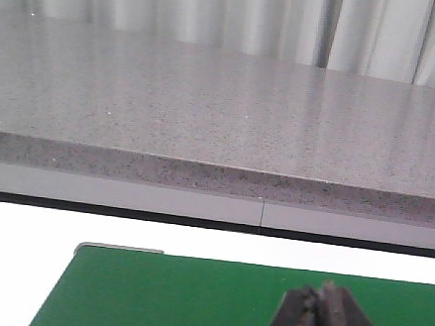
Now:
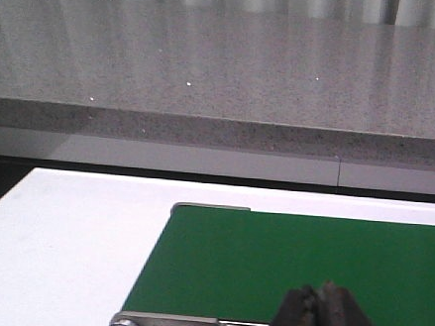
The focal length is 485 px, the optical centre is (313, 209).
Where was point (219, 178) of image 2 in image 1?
[135, 213]
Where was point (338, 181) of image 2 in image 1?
[260, 222]
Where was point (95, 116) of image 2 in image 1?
[0, 141]
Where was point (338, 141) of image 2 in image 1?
[262, 182]
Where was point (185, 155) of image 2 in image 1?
[99, 187]
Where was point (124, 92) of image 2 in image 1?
[35, 117]
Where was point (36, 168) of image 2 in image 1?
out of view
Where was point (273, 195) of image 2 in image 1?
[193, 234]
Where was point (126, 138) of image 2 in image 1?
[33, 166]
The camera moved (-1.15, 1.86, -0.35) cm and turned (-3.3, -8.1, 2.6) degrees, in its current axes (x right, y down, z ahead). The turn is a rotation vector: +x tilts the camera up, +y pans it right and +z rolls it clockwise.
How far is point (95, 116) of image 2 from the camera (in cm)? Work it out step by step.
Match in image 1: (0, 141)
Lens distortion: small
Corrected for the turn = (0, 141) rotated by (3.3, 8.1, -2.6) degrees = (84, 130)
Disparity in y = 130 - 116 = 14 px
Pixels from centre = 130 - 209 = -79 px
Depth = (focal length * move down - pixels from centre * move ahead) / disparity = (485 * 1.86 - (-79) * (-0.35)) / 14 = (902.1 - 27.65) / 14 = 874.45 / 14 = 62.5 cm
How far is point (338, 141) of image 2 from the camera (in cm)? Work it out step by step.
Match in image 1: (262, 182)
Lens distortion: small
Corrected for the turn = (262, 182) rotated by (3.3, 8.1, -2.6) degrees = (329, 155)
Disparity in y = 155 - 141 = 14 px
Pixels from centre = 155 - 209 = -54 px
Depth = (focal length * move down - pixels from centre * move ahead) / disparity = (485 * 1.86 - (-54) * (-0.35)) / 14 = (902.1 - 18.9) / 14 = 883.2 / 14 = 63.1 cm
